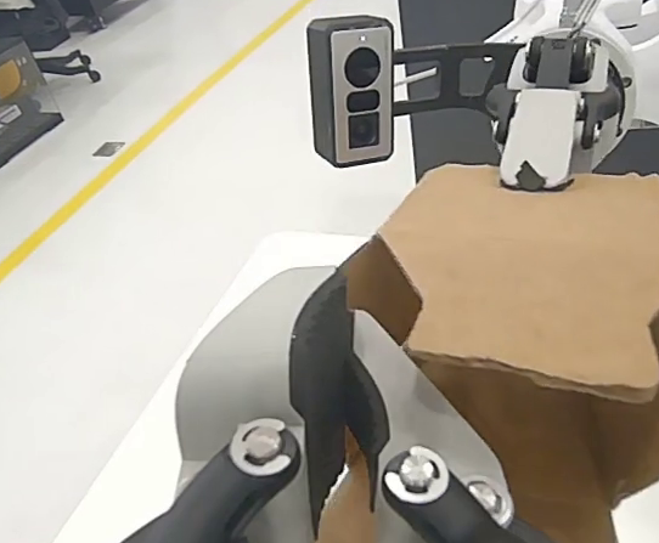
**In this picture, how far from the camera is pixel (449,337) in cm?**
About 11.1 centimetres from the camera.

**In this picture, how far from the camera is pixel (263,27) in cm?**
About 347.0 centimetres from the camera.

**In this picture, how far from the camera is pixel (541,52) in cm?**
About 22.1 centimetres from the camera.

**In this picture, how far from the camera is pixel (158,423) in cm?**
About 57.5 centimetres from the camera.

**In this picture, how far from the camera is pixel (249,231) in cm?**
About 196.1 centimetres from the camera.

